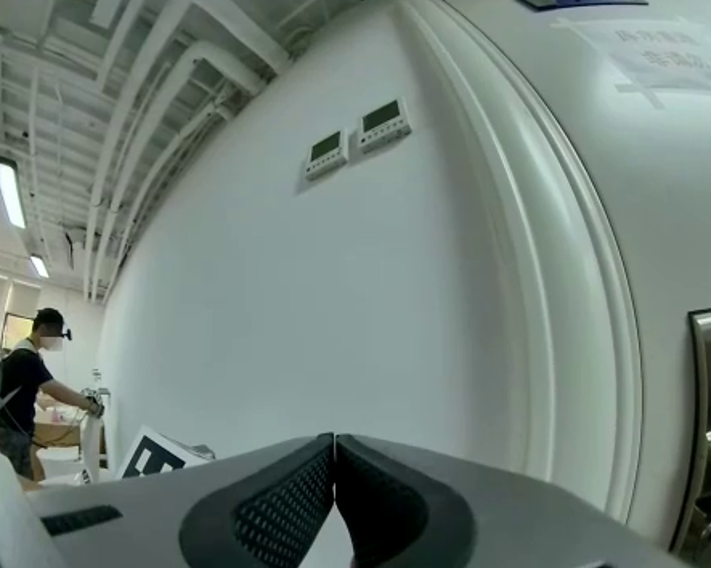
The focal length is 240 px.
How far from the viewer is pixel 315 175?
0.43 meters

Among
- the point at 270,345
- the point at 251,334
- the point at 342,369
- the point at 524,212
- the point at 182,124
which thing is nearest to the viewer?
the point at 524,212

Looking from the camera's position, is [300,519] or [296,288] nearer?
[300,519]

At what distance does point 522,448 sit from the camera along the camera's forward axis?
158 mm

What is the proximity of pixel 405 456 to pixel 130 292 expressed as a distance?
2.01 m

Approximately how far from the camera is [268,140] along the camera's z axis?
0.62 m

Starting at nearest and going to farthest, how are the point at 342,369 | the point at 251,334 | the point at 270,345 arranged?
the point at 342,369 < the point at 270,345 < the point at 251,334

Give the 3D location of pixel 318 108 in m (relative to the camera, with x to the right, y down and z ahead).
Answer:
(-0.081, -0.434, 0.532)

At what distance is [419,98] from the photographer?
0.36m

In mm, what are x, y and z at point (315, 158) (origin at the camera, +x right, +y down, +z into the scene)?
(-72, -239, 432)

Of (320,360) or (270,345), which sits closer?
(320,360)

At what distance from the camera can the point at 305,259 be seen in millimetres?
374

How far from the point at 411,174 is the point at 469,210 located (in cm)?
10.2

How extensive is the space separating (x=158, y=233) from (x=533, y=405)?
1740mm

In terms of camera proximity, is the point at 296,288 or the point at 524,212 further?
the point at 296,288

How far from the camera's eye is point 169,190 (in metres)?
1.43

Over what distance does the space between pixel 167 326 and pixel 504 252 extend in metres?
0.89

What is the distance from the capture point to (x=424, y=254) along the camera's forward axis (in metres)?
0.27

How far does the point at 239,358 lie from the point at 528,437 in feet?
1.39

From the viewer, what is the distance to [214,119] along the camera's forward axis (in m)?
1.14

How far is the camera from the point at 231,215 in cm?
58.7

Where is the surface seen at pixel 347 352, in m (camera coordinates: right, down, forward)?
(-0.009, 0.082, 0.283)

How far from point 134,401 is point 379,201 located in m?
1.25
